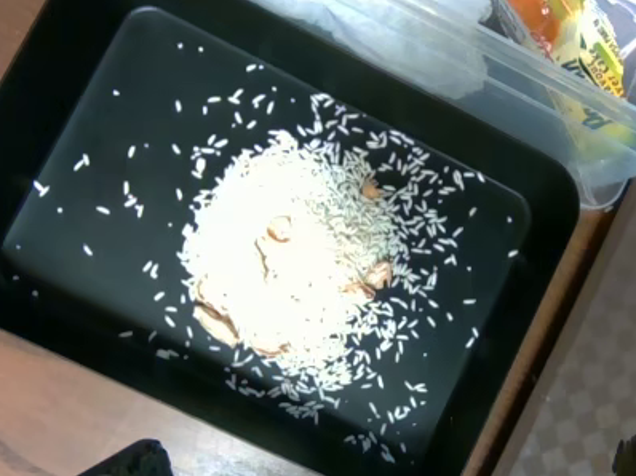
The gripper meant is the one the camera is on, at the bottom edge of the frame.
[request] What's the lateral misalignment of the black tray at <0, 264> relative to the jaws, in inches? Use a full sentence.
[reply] To line the gripper up with the black tray at <0, 264>, it needs to move 7.9 inches left.
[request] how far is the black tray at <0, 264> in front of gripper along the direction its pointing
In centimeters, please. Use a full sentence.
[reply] The along-axis distance from the fingertips to the black tray at <0, 264> works out to 17.1 centimeters.
